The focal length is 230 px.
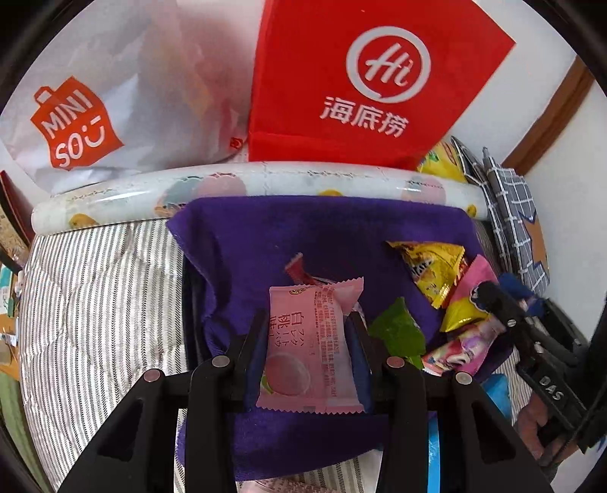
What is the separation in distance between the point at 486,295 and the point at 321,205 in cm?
15.9

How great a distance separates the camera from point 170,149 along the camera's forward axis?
16.3 centimetres

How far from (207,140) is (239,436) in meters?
0.253

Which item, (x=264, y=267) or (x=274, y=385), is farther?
(x=264, y=267)

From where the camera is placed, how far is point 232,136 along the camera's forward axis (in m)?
0.241

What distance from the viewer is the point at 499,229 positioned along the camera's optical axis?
0.958 ft

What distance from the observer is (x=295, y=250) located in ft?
0.675

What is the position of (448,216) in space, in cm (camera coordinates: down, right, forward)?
(-5.5, 18.2, 26.2)

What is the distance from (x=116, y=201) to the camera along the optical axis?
0.488 ft

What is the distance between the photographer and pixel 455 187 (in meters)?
0.275

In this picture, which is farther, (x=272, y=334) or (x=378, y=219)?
(x=378, y=219)

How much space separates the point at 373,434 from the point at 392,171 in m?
0.253

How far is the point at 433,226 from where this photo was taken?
263mm

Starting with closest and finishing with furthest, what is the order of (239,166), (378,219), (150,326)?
(150,326) → (239,166) → (378,219)

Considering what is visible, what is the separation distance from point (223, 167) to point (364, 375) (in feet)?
0.601

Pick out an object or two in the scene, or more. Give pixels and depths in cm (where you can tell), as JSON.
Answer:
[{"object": "white Miniso bag", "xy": [76, 125]}, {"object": "rolled printed mat", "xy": [266, 182], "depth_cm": 18.7}, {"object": "purple cloth", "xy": [323, 235], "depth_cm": 21.9}, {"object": "pink peach snack packet", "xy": [309, 349], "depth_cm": 11.1}]

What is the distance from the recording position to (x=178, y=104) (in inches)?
5.35

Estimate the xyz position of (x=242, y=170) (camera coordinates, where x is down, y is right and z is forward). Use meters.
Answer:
(-0.074, -0.056, 0.182)
